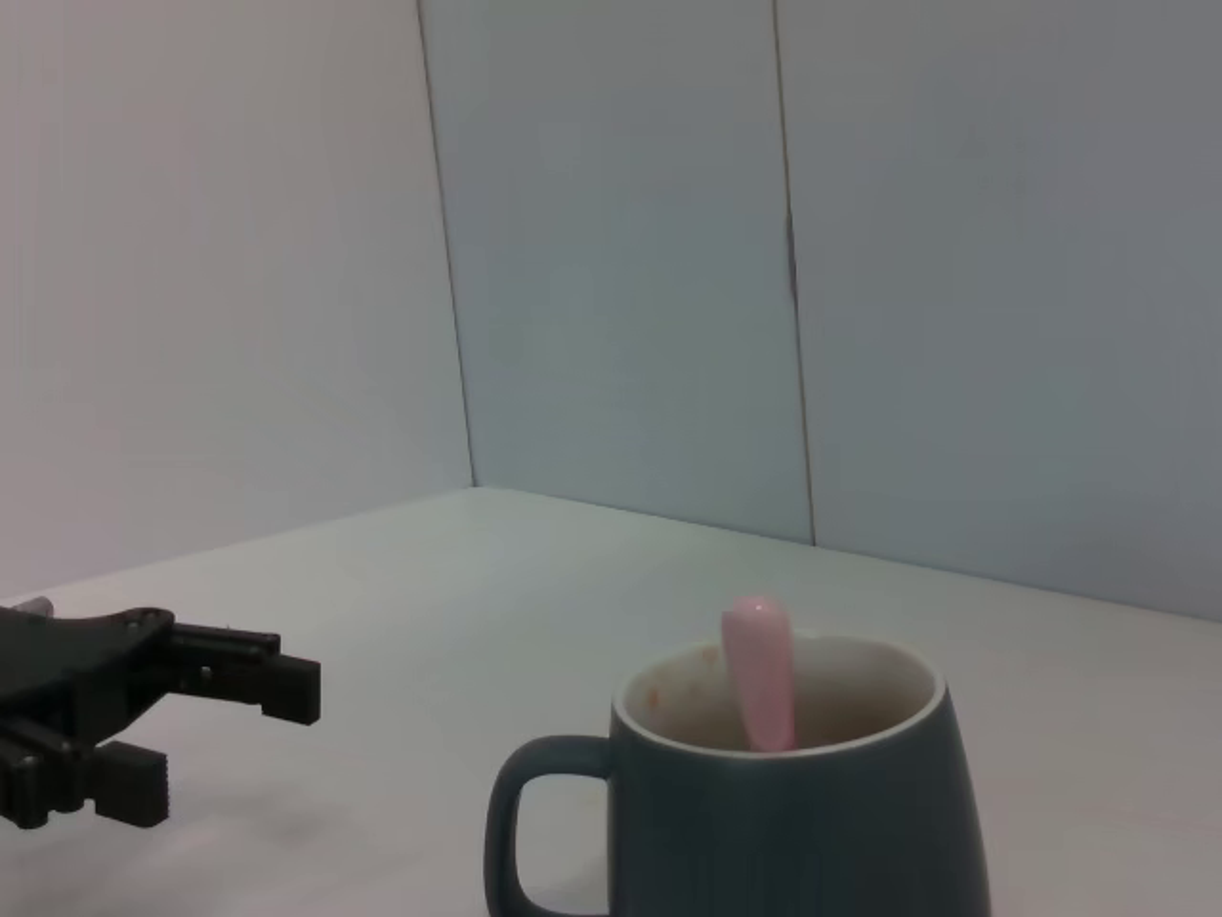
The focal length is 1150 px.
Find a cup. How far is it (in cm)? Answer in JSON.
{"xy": [854, 822], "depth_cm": 25.2}
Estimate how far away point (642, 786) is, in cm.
27.1
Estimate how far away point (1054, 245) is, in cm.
56.2
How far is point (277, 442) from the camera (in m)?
0.907
